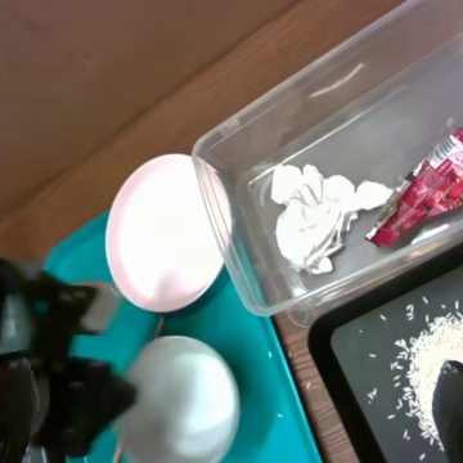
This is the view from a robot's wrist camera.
how far do the fingers have to go forward to get to the shiny red wrapper near [440, 183]
In centimetres, please. Roughly is fine. Answer in a sentence.
Answer: The approach-axis offset between the TCP and the shiny red wrapper near [440, 183] is 28 cm.
What is the forward (approach-axis) distance from the jaw tips to the crumpled white tissue near [320, 211], in centimetres? Roughly is fine. Answer in a sentence.
Answer: Along the tool axis, the crumpled white tissue near [320, 211] sits beyond the tool tip by 30 cm.
Side offset from my fingertips to the shiny red wrapper near [440, 183], in centimetres? Roughly is fine. Answer in a sentence.
Answer: Laterally, the shiny red wrapper near [440, 183] lies away from the gripper tips by 18 cm right.
Am I to the right of the black tray near [365, 347], meaning I should slide left?
Answer: no
